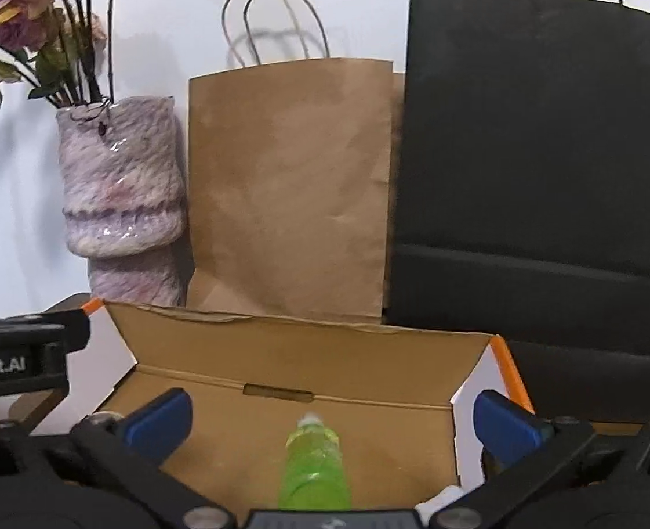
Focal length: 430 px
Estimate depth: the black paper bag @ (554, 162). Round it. 10 in.
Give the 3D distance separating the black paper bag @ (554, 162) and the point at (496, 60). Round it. 3 in.
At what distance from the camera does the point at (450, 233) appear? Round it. 11 in.
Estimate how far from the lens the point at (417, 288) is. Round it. 12 in.
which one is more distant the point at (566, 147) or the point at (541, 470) The point at (566, 147).
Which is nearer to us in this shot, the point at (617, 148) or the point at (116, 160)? The point at (617, 148).
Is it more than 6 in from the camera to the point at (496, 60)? Yep.
